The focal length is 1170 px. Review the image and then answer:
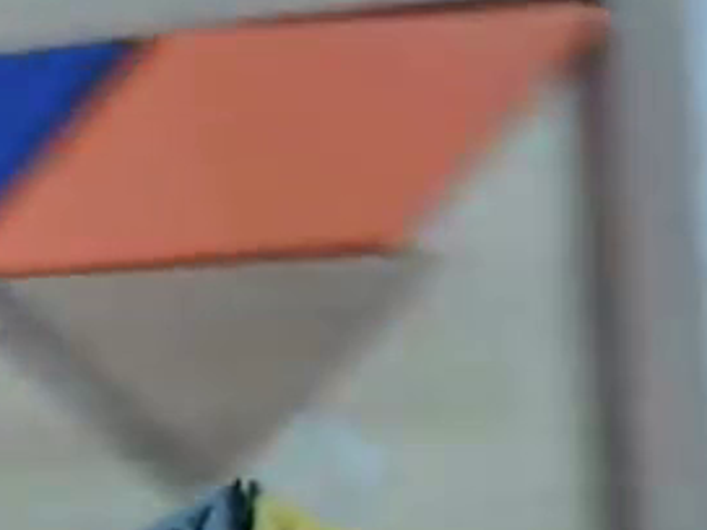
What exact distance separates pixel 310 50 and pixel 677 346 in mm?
52

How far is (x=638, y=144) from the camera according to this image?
0.132m

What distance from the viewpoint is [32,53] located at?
128mm

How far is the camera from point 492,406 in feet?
0.443

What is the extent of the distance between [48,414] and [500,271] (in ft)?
0.180

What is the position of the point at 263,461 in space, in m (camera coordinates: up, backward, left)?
(-0.023, -0.134, 0.010)

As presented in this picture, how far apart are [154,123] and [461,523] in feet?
0.187

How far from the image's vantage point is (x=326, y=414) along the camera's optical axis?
135 mm

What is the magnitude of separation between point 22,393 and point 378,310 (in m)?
0.042

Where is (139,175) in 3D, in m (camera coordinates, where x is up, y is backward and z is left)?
(0.010, -0.127, 0.023)

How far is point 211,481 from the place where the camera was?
0.440 feet

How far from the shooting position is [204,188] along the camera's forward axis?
0.127 meters

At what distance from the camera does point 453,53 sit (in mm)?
129

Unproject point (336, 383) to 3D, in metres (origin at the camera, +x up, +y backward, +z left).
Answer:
(-0.014, -0.135, 0.002)

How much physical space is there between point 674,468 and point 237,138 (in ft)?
0.198

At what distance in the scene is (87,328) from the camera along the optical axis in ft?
0.438

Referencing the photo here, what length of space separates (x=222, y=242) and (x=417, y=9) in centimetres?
3.3

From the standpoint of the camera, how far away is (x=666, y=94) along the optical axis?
0.433 feet
